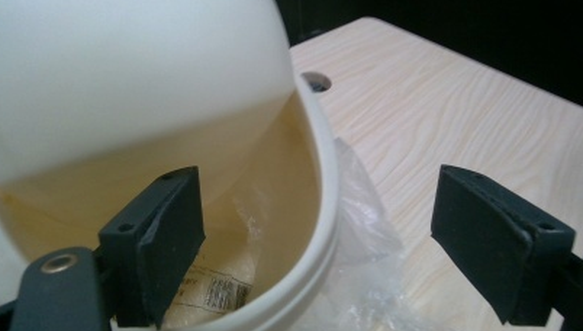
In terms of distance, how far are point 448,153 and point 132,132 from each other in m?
0.346

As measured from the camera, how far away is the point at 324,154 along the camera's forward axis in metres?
0.123

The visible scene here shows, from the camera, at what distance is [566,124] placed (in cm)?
40.5

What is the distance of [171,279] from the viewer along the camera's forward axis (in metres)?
0.074

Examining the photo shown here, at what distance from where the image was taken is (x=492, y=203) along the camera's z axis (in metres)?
0.075

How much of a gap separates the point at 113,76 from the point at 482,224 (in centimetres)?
9.7

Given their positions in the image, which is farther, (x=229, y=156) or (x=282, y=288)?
(x=229, y=156)

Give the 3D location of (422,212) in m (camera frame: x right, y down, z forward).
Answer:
(0.122, 0.044, 0.295)

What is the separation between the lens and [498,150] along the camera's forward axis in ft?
1.184

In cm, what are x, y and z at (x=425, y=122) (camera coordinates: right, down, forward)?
(16.3, -5.2, 38.4)

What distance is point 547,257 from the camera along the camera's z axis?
64mm

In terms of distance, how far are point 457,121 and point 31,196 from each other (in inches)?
16.51

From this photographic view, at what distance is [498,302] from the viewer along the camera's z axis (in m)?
0.072

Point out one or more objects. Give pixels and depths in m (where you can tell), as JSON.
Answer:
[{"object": "domed lid", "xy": [123, 61], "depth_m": 0.077}, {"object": "labelled packet", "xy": [219, 291], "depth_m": 0.228}, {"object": "bag", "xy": [364, 214]}]

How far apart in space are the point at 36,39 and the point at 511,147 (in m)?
0.431

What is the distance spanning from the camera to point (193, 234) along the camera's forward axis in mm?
88

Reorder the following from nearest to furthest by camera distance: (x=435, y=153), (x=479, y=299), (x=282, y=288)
(x=282, y=288), (x=479, y=299), (x=435, y=153)

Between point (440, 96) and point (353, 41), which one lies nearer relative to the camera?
point (440, 96)
